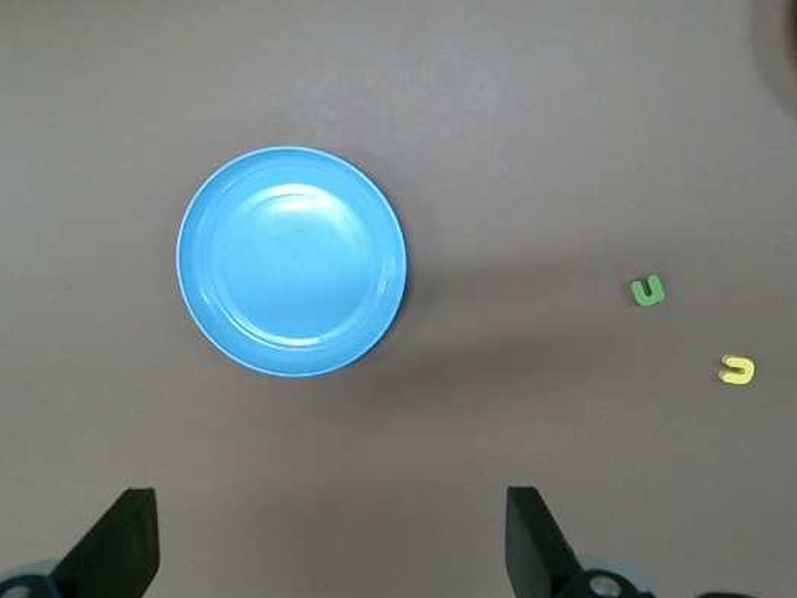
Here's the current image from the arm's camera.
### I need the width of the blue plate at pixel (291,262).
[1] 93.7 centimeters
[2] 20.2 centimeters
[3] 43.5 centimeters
2

